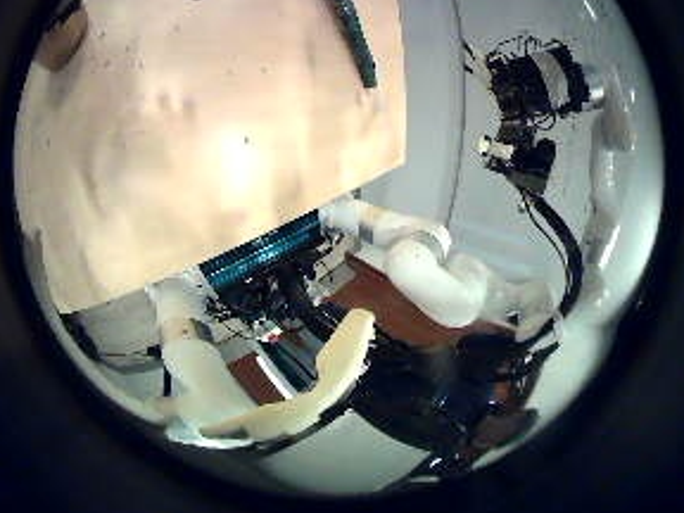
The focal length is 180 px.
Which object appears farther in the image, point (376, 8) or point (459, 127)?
point (459, 127)

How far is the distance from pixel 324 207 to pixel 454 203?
939mm

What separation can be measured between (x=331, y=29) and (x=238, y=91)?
0.255m

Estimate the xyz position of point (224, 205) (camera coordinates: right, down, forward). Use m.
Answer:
(-0.195, -0.067, 0.260)

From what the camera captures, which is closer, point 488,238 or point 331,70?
point 331,70

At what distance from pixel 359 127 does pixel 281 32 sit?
295 millimetres

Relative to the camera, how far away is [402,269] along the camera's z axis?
1.021 feet

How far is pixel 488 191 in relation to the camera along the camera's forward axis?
32.14 inches

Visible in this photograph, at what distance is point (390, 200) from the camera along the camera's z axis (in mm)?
1360

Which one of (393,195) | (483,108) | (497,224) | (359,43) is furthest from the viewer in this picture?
(393,195)

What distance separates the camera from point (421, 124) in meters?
0.812

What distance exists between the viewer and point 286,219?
36.7 centimetres

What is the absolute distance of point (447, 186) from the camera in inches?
38.48

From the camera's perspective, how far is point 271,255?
453 millimetres

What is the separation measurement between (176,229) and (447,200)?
128.2 centimetres

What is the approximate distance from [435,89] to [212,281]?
1.258 meters

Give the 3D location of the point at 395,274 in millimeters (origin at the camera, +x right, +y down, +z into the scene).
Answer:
(91, 34, 323)

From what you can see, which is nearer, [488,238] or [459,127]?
[459,127]

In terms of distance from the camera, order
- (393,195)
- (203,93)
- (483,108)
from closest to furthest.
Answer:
1. (203,93)
2. (483,108)
3. (393,195)

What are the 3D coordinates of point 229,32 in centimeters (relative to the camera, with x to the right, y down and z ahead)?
(-17.4, -28.7, 8.3)

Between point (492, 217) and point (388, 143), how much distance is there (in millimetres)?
867

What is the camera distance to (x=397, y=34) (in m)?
0.255

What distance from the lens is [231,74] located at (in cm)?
13.7
